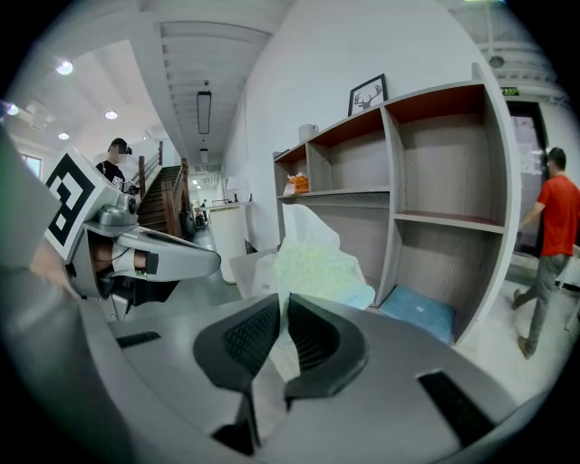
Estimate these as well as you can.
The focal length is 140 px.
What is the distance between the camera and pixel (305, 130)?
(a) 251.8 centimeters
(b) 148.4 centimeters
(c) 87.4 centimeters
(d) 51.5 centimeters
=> (d)
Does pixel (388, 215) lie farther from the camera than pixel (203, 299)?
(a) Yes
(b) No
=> (b)
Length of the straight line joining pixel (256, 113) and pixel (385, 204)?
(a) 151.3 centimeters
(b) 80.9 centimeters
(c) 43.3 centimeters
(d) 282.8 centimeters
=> (a)
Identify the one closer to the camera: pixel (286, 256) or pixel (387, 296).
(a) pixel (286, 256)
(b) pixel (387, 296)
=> (a)
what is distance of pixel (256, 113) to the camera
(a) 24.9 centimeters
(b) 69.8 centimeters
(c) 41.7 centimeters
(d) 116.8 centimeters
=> (d)
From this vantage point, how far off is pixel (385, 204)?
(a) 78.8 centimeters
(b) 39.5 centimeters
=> (b)
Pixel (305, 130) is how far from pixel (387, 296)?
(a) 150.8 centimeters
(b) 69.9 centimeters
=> (b)
